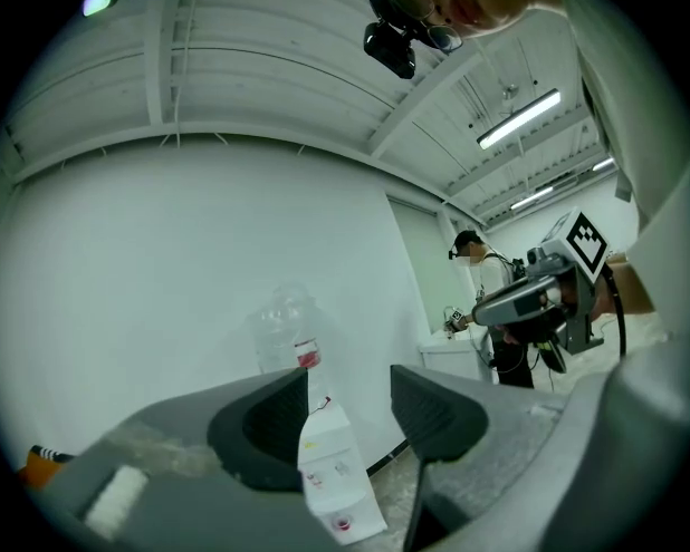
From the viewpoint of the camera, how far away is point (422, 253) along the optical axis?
1919 mm

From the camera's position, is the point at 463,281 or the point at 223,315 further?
the point at 463,281

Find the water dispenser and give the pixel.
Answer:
(337, 482)

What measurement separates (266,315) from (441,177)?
2.931 metres

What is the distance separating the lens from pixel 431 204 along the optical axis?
230.0 centimetres

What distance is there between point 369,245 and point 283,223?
0.691 metres

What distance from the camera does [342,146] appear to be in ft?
4.356

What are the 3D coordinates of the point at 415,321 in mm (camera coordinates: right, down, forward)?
(618, 398, 1376)

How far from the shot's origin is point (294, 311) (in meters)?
0.598

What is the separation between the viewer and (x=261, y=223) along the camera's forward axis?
3.212 ft

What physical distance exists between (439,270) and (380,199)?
1.173m

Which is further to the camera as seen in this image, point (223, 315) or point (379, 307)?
point (379, 307)

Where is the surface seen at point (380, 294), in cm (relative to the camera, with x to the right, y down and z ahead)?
(26.9, 14.5, 126.5)

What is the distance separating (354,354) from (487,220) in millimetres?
4725

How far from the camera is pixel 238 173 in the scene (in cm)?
98.8

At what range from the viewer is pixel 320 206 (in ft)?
4.102

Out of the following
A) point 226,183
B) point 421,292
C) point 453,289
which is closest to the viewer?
point 226,183

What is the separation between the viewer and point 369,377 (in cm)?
100.3
